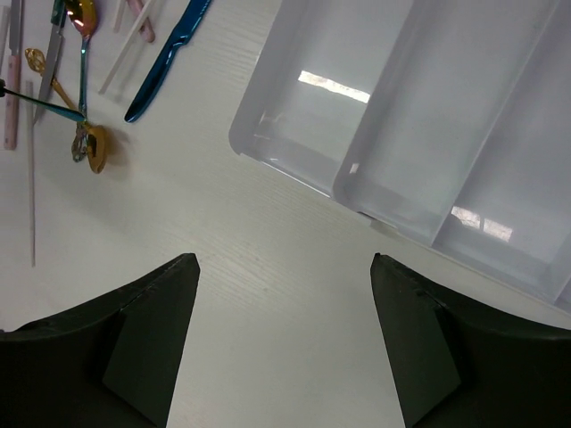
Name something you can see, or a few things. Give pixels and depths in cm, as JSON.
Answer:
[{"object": "white tray", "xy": [428, 116], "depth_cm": 26.5}]

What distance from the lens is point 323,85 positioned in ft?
0.961

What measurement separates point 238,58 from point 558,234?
0.291 meters

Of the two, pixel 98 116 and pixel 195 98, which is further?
pixel 98 116

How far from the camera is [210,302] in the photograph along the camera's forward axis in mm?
354

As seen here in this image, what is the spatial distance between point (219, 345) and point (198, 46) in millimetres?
294

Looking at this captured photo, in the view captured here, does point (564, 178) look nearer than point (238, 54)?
Yes

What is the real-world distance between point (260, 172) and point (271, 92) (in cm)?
7.1

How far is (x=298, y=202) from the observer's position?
31.1 cm

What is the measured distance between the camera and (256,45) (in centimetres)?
31.3

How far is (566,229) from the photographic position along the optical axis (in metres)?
0.238

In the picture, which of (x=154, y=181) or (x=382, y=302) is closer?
(x=382, y=302)

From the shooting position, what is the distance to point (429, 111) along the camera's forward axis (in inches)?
10.40

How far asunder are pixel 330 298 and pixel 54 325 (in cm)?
25.5

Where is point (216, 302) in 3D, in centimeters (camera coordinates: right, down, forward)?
(-6.6, 9.0, 35.1)

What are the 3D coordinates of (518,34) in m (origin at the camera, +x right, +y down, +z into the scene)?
(0.163, -0.123, 0.240)

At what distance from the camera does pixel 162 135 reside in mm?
358

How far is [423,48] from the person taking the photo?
0.262 meters
